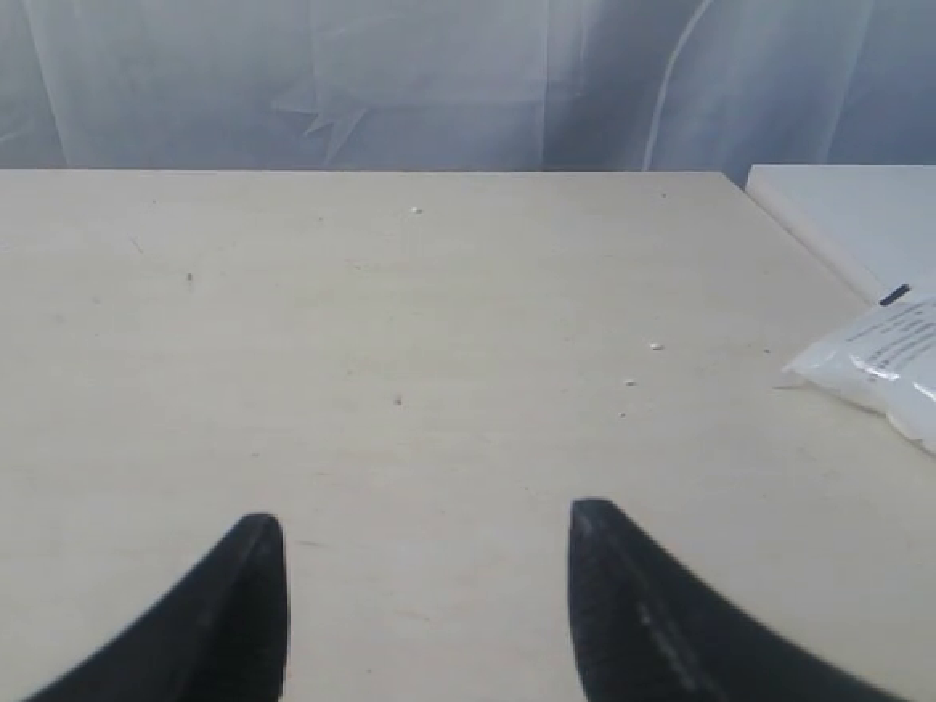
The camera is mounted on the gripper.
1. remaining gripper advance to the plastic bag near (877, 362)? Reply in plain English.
About 25.2cm.
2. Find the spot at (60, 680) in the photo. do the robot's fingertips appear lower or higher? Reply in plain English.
In the photo, the robot's fingertips appear higher than the spot at (60, 680).
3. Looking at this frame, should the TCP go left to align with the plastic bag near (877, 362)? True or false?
false
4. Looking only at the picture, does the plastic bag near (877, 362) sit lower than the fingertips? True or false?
False.
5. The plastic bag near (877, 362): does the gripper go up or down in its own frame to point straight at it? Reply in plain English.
Go down.
